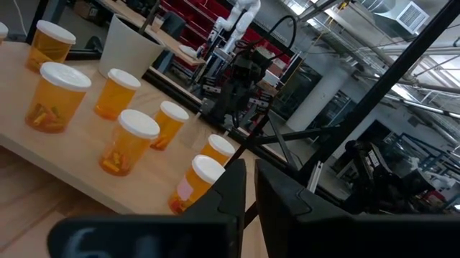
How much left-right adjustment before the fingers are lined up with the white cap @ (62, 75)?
Left: 18.1 cm.
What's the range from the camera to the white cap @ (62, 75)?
Approximately 23.3 cm.
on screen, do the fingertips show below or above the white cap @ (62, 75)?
Below.
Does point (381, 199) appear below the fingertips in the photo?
Yes.
